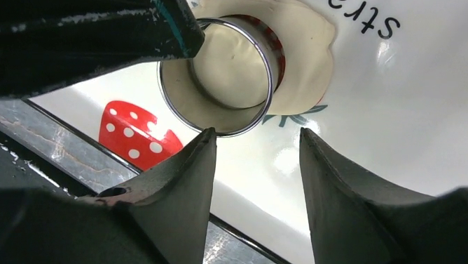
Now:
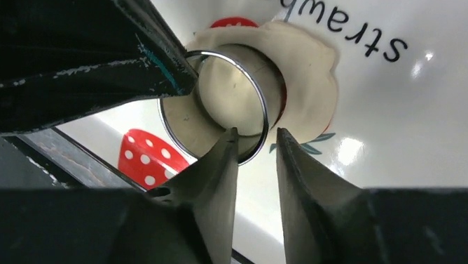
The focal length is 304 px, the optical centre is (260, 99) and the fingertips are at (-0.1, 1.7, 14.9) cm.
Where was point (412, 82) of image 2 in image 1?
[401, 61]
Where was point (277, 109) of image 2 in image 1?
[275, 80]
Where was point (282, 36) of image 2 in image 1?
[286, 9]
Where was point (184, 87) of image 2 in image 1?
[191, 47]
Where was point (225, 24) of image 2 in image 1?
out of view
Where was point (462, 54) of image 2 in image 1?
[447, 35]
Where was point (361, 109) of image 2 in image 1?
[353, 83]
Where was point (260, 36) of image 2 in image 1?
[264, 7]
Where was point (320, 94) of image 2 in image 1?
[318, 67]
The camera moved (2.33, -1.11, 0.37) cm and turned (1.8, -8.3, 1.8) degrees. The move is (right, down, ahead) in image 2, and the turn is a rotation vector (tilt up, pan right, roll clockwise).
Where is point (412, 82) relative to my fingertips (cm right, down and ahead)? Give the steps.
Match in image 1: (401, 61)
Lens distortion: small
Without the rotation = (401, 61) rotated by (-1.8, 8.3, -1.8) degrees = (457, 62)
Shift in x = 457 - 412 = 45 px
Pixels from centre = 457 - 260 = 197 px
Depth = (focal length × move right - pixels from centre × move ahead) / shift = (304 × 2.33 - 197 × 0.37) / 45 = (708.32 - 72.89) / 45 = 635.43 / 45 = 14.1 cm
Right of the camera = (x - centre x) × depth / focal length = (412 - 260) × 14.1 / 304 = 7.0 cm
Down from the camera = (y - centre y) × depth / focal length = (82 - 99) × 14.1 / 304 = -0.8 cm
Offset = (right, down, depth) - fingertips = (7.0, -0.8, 14.1) - (-0.1, 1.7, 14.9) = (7.1, -2.5, -0.8) cm
Between the fingers? no
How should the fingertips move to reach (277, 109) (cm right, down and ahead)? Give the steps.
Match in image 1: (275, 80)
Lens distortion: small
Without the rotation = (275, 80) rotated by (-1.8, 8.3, -1.8) degrees = (319, 88)
Shift in x = 319 - 277 = 42 px
Pixels from centre = 319 - 260 = 59 px
Depth = (focal length × move right - pixels from centre × move ahead) / shift = (304 × 2.33 - 59 × 0.37) / 42 = (708.32 - 21.83) / 42 = 686.49 / 42 = 16.3 cm
Right of the camera = (x - centre x) × depth / focal length = (277 - 260) × 16.3 / 304 = 0.9 cm
Down from the camera = (y - centre y) × depth / focal length = (109 - 99) × 16.3 / 304 = 0.5 cm
Offset = (right, down, depth) - fingertips = (0.9, 0.5, 16.3) - (-0.1, 1.7, 14.9) = (1.0, -1.2, 1.4) cm
Between the fingers? no
